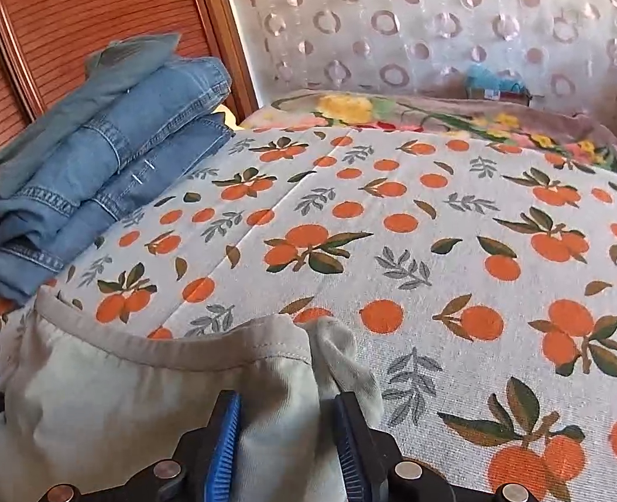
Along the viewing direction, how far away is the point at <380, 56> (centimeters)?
176.2 centimeters.

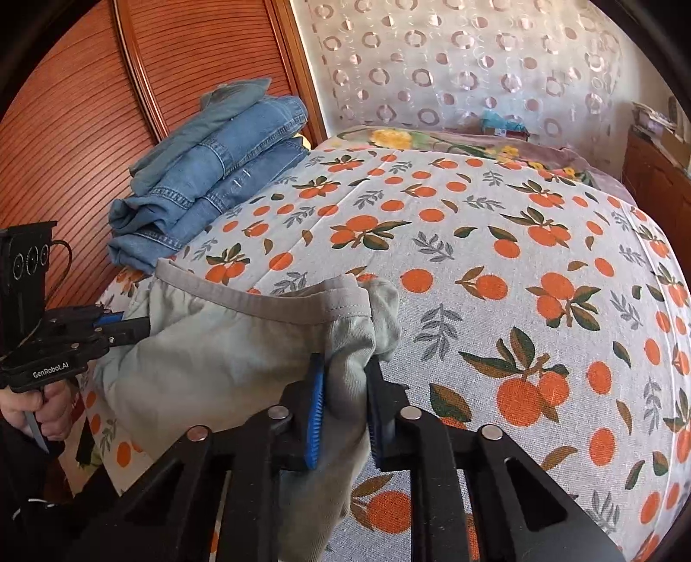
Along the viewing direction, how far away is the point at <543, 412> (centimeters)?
9.4 centimeters.

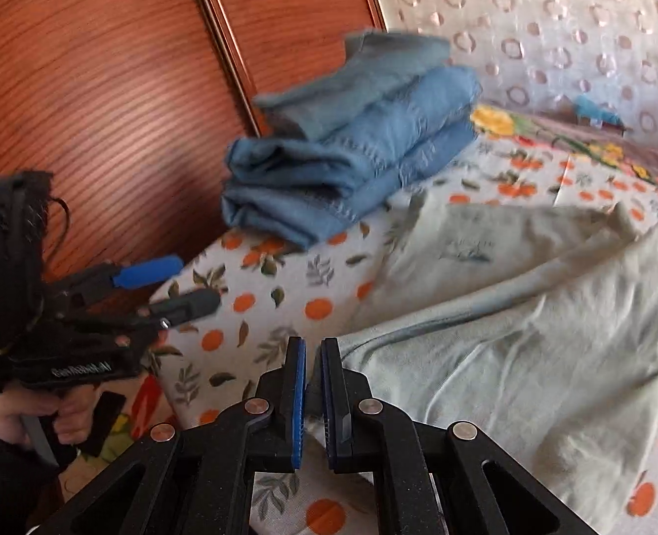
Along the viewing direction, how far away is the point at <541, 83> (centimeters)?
124.9 centimeters.

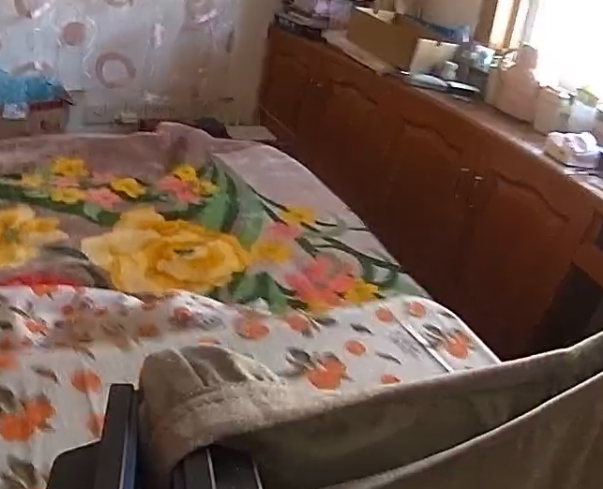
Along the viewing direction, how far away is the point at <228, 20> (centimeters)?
215.9 centimeters.

